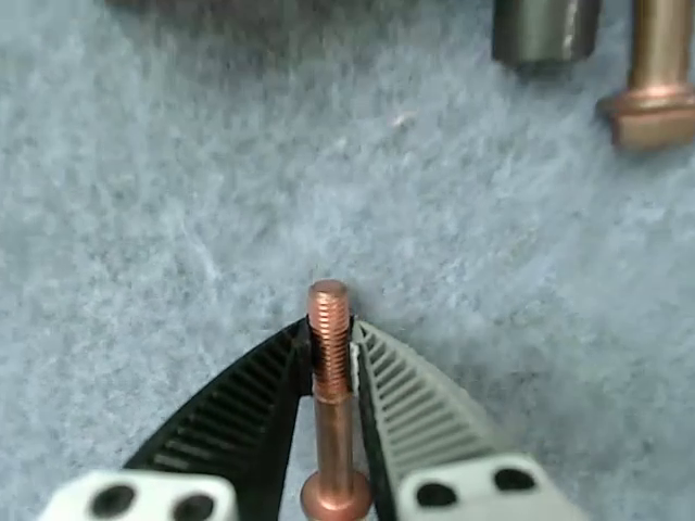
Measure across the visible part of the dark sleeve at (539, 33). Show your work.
True span ~ 1.8 cm
Edges: (492, 33), (596, 33)
Apparent span = 596 - 492 = 104 px
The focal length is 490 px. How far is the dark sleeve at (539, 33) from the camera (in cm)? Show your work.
Distance = focal length * true span / apparent span = 490 * 1.8 / 104 = 8.5 cm
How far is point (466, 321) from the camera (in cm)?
12.8
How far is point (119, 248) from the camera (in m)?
0.122
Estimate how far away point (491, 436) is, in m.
0.086
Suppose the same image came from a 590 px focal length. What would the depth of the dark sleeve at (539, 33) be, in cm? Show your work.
Distance = focal length * true span / apparent span = 590 * 1.8 / 104 = 10.2 cm
